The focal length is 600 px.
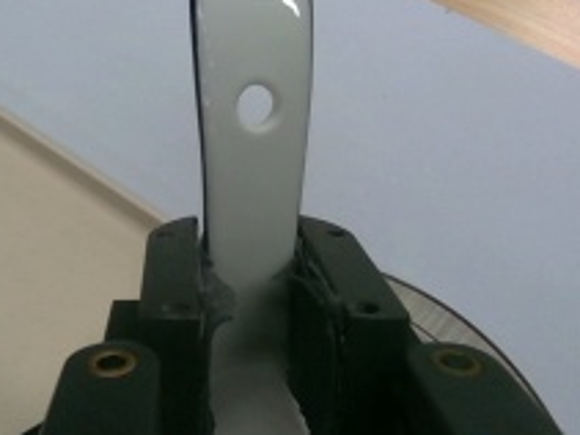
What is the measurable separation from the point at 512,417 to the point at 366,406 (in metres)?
0.02

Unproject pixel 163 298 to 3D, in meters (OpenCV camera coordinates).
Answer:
(-0.017, 0.011, 0.080)

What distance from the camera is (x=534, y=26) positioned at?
1.364 ft

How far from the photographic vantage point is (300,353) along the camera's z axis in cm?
9.3

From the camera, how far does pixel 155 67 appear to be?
326mm

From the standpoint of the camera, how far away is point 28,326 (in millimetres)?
236

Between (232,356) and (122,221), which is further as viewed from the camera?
(122,221)

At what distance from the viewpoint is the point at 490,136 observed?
0.34m

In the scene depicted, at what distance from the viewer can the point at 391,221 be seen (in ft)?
0.98

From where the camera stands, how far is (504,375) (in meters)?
0.07

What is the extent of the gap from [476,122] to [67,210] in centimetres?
22.0

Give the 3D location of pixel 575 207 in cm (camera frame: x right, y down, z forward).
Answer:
(13.9, -0.4, 32.1)

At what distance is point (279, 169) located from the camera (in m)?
0.09

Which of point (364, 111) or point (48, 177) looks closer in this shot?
point (48, 177)

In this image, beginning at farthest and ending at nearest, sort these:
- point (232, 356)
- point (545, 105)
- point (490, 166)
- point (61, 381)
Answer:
1. point (545, 105)
2. point (490, 166)
3. point (232, 356)
4. point (61, 381)

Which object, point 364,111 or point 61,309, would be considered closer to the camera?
point 61,309

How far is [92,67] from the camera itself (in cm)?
31.8

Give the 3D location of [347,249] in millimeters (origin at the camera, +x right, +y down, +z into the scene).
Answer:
(9, 5, 97)

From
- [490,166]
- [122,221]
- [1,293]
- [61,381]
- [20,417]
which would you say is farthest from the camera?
[490,166]

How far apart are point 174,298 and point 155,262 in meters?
0.01

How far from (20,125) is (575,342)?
0.900 feet

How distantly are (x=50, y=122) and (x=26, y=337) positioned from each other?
117 millimetres

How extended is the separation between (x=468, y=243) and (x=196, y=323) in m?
0.24
